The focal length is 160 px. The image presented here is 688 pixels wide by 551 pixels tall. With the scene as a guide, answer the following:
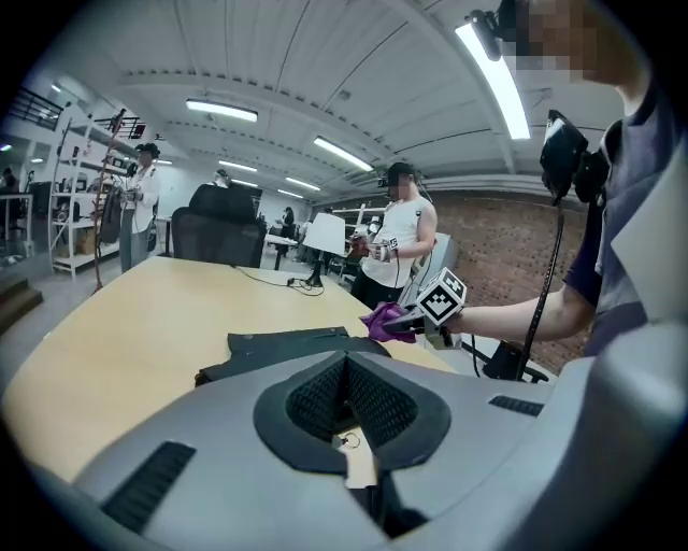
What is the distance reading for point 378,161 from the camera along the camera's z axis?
2813mm

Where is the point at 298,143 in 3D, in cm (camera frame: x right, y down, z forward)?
(-99.9, -278.8, 288.0)

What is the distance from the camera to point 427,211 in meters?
0.784

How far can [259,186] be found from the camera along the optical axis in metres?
4.765

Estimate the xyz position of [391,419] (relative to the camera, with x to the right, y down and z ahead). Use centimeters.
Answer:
(2.3, 7.1, 6.2)

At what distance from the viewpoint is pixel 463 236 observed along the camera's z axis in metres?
2.259

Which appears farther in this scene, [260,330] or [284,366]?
[260,330]

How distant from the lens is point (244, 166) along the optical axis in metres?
3.925

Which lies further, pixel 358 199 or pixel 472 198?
pixel 358 199

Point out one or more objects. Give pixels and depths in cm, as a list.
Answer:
- backpack [285, 350]: 30.9 cm

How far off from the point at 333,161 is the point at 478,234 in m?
3.421

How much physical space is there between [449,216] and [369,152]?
1.846 m

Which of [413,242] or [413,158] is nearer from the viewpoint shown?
[413,242]

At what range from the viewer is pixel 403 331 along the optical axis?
35.4 centimetres

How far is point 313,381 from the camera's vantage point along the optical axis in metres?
0.074

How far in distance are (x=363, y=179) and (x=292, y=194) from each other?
2.562m

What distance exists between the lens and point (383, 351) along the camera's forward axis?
34.1cm

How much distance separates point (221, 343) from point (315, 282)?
57.4cm
